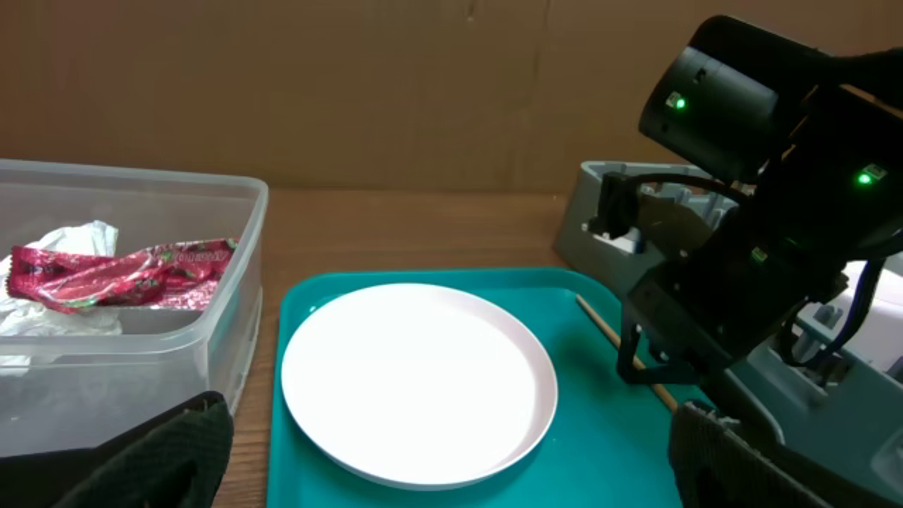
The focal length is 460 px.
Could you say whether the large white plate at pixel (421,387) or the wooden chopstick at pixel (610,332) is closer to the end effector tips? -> large white plate
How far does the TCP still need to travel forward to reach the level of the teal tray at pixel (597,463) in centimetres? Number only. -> 13.3
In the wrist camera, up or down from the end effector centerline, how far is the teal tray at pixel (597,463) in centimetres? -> down by 17.6
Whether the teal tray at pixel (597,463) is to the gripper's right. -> Yes.
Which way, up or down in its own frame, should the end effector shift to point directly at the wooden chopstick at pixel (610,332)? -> down
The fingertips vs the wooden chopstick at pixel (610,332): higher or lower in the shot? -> Lower.
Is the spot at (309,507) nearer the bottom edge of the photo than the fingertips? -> Yes.
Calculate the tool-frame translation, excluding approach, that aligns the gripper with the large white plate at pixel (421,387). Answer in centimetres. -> left by 2.2, down by 15.1
